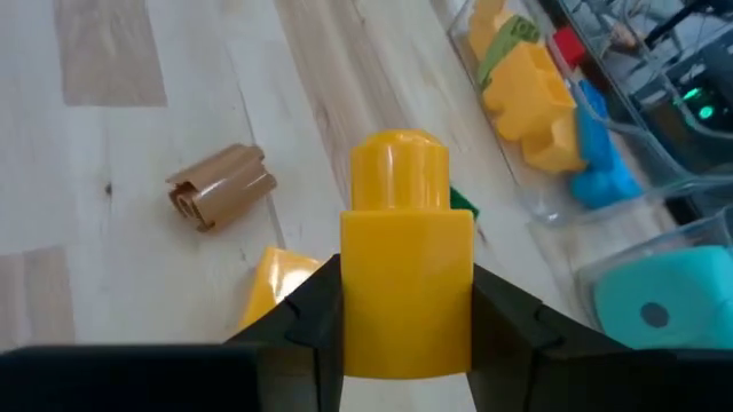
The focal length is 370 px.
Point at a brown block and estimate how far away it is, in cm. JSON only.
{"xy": [227, 181], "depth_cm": 18.2}
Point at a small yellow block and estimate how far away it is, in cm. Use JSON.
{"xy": [551, 153], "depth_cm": 31.7}
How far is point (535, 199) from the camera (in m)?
0.323
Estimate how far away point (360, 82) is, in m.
0.288
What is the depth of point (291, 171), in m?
0.228
